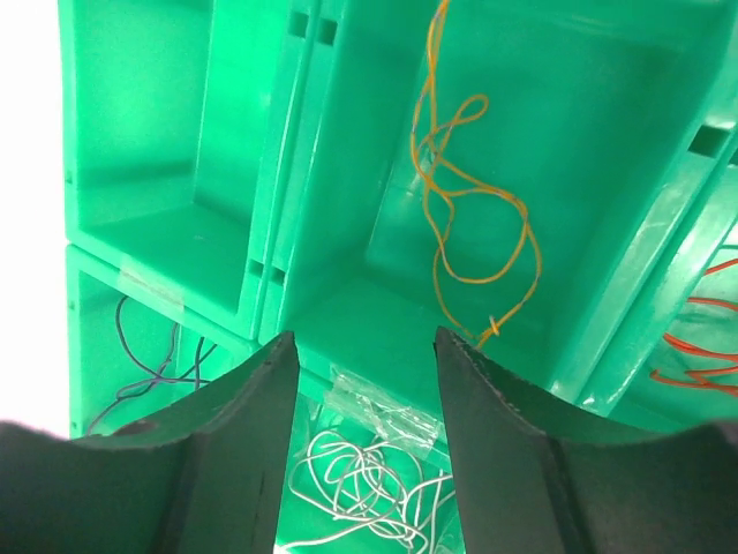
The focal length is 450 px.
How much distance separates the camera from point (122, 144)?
22.2cm

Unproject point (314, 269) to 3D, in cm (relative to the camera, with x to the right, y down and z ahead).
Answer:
(-2.4, -0.6, 19.3)

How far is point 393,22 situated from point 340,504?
27.3 cm

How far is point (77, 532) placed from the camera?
0.137ft

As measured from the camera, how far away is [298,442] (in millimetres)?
291

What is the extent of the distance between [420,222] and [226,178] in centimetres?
11.9

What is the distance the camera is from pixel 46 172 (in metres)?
0.336

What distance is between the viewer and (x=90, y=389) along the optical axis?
0.879ft

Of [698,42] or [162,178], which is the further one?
[162,178]

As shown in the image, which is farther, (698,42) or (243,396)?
(698,42)

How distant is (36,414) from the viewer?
0.460m

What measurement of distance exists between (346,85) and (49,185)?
0.982ft

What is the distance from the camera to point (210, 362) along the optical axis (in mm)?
310

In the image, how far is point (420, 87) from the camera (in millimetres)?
202

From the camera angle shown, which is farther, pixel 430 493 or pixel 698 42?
pixel 430 493

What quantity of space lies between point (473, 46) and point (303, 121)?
8.7 centimetres

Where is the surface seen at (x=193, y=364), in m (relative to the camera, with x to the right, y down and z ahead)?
(-0.123, 0.056, 0.311)

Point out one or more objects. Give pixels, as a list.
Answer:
- orange cable (430,191)
